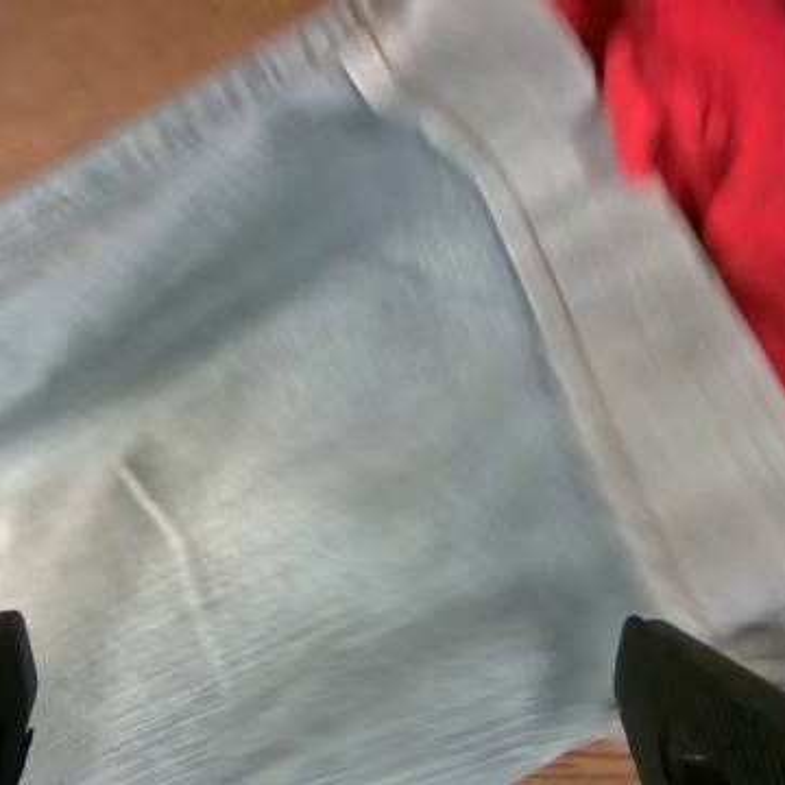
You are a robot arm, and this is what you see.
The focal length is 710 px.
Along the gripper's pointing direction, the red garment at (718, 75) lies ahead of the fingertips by 0.099 metres.
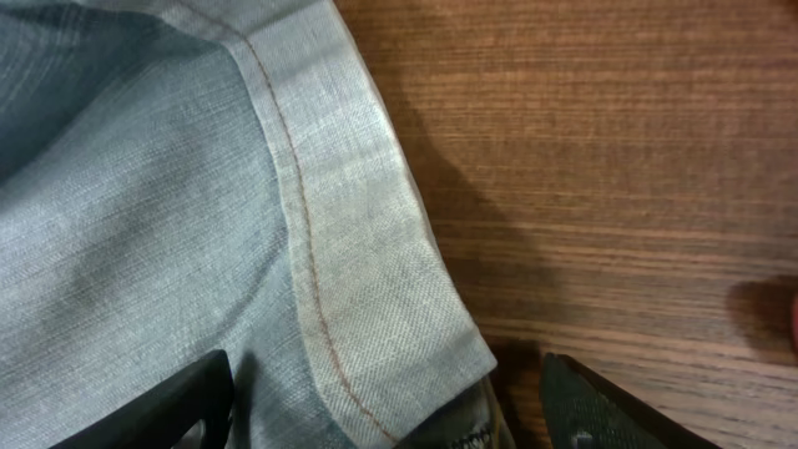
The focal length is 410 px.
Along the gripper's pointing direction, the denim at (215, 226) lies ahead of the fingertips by 0.033 metres.
